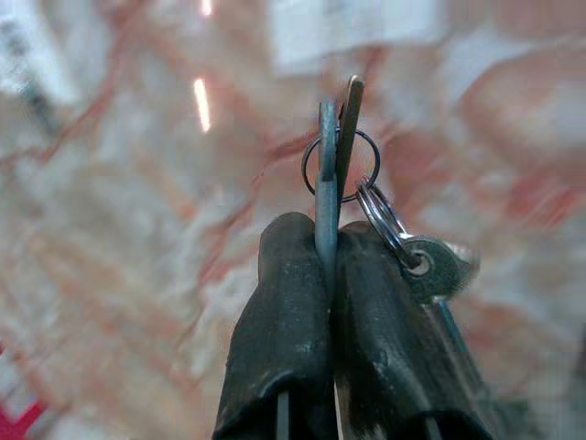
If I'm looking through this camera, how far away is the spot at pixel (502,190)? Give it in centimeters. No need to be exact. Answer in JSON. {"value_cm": 22}
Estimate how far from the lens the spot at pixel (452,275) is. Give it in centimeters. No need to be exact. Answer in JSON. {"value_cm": 9}
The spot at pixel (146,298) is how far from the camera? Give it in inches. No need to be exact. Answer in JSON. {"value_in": 16}
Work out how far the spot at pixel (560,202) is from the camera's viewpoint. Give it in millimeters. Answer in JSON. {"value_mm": 213}
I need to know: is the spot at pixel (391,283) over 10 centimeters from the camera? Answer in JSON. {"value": false}
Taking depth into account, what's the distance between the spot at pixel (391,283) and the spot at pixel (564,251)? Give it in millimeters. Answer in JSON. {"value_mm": 218}
